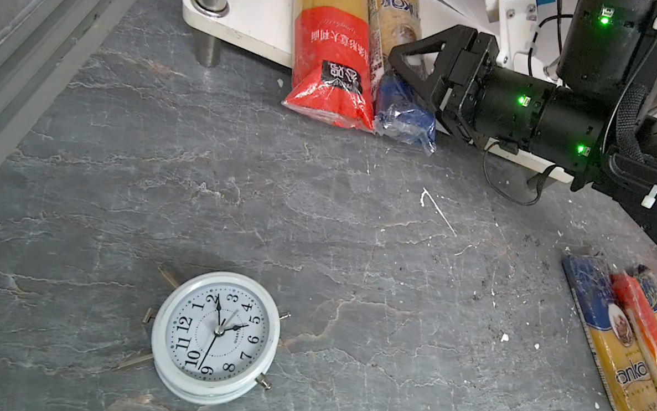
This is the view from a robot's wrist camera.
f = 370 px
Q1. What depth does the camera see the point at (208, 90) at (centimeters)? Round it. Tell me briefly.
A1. The point at (208, 90) sits 41 centimeters from the camera.

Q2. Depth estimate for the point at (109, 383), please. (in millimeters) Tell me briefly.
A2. The point at (109, 383) appears at a camera distance of 287 millimeters.

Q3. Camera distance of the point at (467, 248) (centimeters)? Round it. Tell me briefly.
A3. The point at (467, 248) has a depth from the camera of 44 centimeters.

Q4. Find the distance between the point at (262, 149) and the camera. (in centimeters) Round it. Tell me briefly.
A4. The distance between the lens and the point at (262, 149) is 40 centimeters.

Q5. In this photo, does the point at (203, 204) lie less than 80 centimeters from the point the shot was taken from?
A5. Yes.

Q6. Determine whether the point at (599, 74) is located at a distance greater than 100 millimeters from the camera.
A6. Yes.

